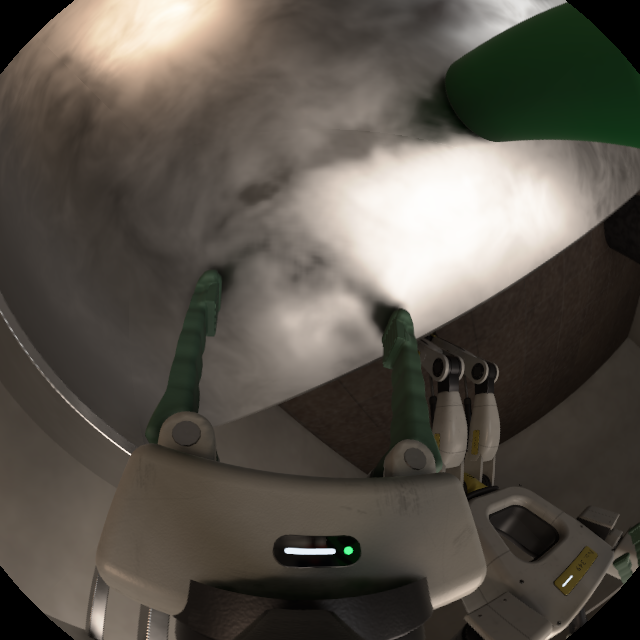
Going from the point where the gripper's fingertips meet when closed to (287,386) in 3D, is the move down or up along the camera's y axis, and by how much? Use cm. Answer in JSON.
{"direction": "down", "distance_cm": 7.1}

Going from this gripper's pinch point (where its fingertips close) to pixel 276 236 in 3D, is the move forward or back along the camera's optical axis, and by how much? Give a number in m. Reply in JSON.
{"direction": "back", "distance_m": 0.028}

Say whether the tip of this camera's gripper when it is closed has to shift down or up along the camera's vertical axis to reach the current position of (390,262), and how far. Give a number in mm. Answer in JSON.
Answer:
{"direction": "up", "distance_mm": 30}

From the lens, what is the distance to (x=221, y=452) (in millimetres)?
945

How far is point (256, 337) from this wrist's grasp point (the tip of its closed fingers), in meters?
0.048

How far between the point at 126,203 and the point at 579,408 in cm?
418.0

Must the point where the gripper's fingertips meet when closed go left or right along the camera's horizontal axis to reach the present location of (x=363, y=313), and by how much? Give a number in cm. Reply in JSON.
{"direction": "right", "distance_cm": 4.2}

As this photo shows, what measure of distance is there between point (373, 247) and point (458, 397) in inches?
29.02

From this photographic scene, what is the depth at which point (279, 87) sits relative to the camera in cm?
9.7

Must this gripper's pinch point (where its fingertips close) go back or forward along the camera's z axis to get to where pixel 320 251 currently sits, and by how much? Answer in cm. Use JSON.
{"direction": "back", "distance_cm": 2.1}

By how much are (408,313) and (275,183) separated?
12.7 cm

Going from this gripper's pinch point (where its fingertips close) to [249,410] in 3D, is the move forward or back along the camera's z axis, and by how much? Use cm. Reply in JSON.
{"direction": "forward", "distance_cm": 6.1}

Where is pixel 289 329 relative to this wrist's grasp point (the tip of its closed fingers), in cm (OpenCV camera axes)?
(-1.4, 1.7, 0.9)

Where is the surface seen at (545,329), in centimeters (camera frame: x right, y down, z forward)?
(177.8, 7.5, 133.1)

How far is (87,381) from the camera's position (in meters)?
0.225

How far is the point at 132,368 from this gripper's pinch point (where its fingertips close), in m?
0.208

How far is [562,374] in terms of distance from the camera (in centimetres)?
167.5

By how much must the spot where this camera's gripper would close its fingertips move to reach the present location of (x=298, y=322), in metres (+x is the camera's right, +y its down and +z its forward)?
(-0.006, 0.011, 0.006)

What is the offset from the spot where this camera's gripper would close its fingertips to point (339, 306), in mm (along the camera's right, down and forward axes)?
(24, -1, 0)

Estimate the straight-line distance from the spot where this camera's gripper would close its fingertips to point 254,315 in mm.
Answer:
40
